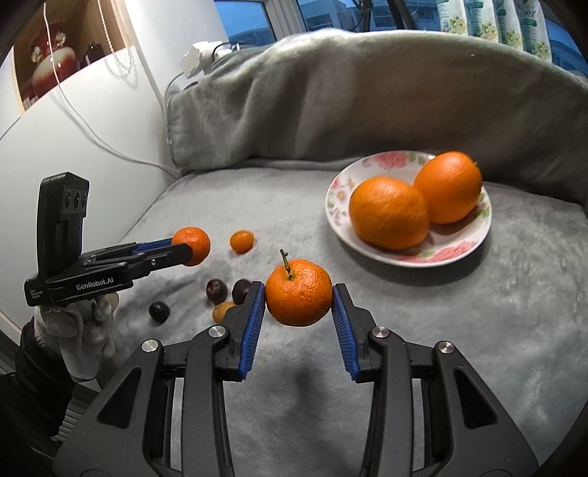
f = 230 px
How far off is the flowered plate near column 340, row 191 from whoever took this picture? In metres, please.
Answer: 0.248 meters
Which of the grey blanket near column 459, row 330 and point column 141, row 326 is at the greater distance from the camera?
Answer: point column 141, row 326
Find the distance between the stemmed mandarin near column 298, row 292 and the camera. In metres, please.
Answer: 0.105 meters
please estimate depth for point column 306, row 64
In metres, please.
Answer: 0.238 meters
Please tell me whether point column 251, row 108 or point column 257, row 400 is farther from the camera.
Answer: point column 251, row 108
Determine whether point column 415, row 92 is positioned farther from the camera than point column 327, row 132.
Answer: no
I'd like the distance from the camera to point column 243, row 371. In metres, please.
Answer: 0.064 meters
